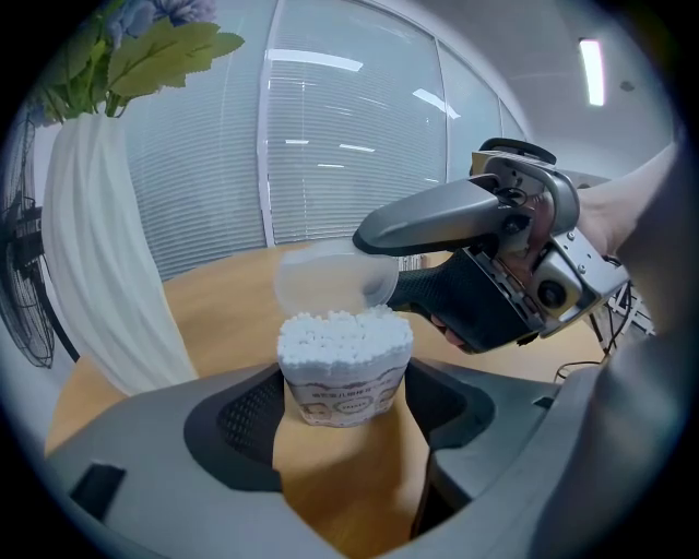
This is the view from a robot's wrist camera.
Point to the open cotton swab container, then give the depth in cm.

(x=344, y=377), 6.2 cm

does the surface at (x=401, y=179) sit closer to the lens than the surface at (x=205, y=286) does

No

